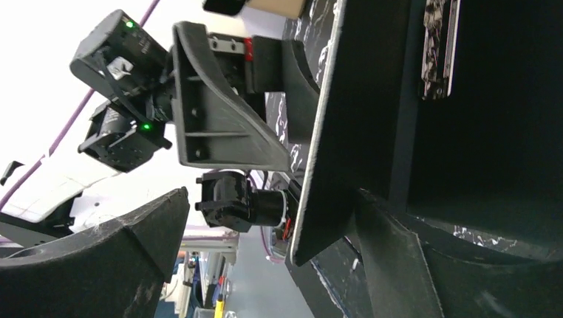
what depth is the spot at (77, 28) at about 67.8 cm
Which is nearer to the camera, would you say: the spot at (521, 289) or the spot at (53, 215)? the spot at (521, 289)
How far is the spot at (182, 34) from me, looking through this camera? about 20.8 cm
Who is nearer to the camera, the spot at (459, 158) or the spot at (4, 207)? the spot at (459, 158)
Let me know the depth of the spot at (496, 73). about 22.7 cm
